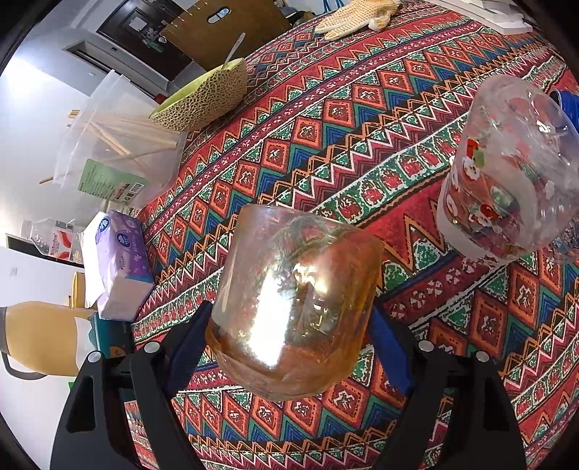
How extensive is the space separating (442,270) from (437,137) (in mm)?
102

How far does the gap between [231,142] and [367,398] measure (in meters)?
0.278

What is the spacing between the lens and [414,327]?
115 millimetres

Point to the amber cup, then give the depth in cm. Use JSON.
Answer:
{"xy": [295, 300], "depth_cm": 8.0}

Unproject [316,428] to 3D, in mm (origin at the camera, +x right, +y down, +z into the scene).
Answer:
(22, 140, 124)

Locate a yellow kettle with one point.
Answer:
[34,334]

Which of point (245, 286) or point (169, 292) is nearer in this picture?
point (245, 286)

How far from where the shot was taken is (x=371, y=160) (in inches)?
6.00

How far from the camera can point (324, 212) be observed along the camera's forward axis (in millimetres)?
162

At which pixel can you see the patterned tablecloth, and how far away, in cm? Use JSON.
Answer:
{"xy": [325, 119], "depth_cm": 18.0}

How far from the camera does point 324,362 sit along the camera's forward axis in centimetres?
8.1

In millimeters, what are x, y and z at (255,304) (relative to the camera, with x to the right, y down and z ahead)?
(-12, 24, 83)

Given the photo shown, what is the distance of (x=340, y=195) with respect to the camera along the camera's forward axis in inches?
6.23

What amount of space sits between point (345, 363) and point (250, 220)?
7.7 centimetres

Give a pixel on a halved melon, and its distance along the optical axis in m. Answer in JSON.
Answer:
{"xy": [204, 97], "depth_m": 0.186}

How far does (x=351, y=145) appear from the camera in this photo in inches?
6.41

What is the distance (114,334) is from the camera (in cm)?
23.1

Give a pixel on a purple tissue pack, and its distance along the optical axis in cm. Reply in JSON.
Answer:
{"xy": [117, 265], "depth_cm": 20.5}

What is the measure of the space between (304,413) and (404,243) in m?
0.143

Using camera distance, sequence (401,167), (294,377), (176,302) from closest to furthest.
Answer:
(294,377) → (401,167) → (176,302)

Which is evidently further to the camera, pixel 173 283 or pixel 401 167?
pixel 173 283

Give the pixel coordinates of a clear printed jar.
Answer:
(503,173)

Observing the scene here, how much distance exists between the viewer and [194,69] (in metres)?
2.595
